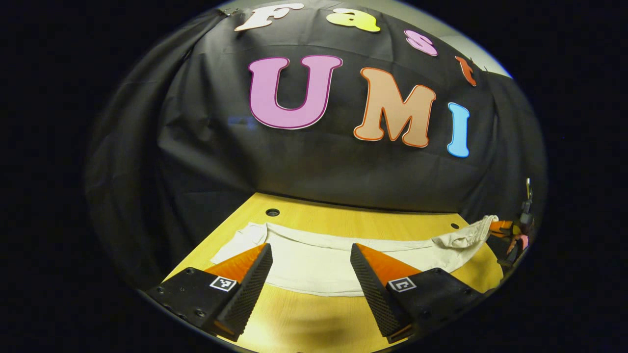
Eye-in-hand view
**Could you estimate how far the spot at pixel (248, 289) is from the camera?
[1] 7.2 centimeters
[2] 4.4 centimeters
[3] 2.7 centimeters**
[1] 7.2 centimeters

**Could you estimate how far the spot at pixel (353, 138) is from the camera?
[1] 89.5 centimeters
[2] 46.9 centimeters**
[2] 46.9 centimeters

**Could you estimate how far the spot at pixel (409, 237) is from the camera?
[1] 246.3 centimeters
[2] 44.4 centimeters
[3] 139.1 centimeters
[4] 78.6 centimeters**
[2] 44.4 centimeters

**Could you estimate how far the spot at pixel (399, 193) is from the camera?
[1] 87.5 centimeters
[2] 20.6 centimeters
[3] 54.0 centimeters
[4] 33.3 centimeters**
[3] 54.0 centimeters

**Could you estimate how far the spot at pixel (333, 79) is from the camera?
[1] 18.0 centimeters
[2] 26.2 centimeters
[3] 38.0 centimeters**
[3] 38.0 centimeters

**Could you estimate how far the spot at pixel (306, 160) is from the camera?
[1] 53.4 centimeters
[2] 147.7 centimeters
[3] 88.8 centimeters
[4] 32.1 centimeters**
[1] 53.4 centimeters

